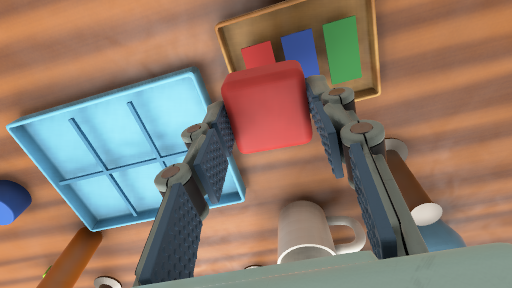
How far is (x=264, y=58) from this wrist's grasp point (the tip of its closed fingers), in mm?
96

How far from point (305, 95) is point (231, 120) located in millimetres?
47

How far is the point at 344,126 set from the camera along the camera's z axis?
113 millimetres

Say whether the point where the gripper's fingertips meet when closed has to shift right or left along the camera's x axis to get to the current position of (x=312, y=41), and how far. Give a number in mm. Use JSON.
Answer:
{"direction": "right", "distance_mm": 40}

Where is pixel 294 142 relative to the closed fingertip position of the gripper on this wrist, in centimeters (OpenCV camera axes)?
(1.7, 1.3, 0.9)

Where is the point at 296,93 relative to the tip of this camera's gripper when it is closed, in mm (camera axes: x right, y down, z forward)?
(16, -14, -7)

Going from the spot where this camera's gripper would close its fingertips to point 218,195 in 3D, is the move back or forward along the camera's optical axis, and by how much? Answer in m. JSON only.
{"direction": "back", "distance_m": 0.034}

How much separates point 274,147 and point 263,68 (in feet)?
0.162

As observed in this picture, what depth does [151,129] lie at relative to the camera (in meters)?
0.305

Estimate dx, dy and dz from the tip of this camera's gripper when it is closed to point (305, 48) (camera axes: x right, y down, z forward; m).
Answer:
(0.034, -0.066, 0.070)

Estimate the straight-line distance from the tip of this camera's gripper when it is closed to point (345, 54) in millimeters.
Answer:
117

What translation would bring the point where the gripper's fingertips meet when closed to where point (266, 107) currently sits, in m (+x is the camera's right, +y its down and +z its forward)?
(-0.001, -0.007, -0.002)

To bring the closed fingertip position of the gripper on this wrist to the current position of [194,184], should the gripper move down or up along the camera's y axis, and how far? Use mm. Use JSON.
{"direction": "down", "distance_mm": 32}

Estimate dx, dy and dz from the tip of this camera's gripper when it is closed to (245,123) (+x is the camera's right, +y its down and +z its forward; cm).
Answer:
(-1.4, 0.2, 0.4)

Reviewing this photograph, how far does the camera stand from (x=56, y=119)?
0.303 m

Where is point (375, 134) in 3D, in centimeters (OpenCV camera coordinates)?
(4.3, -0.3, 10.2)

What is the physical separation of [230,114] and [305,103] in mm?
45

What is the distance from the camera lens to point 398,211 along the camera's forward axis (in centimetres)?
7.9

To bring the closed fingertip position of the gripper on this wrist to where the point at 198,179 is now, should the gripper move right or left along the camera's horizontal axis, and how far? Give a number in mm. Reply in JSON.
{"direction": "left", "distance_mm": 35}

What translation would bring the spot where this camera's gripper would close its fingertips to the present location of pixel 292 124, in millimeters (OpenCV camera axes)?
(15, 3, 3)
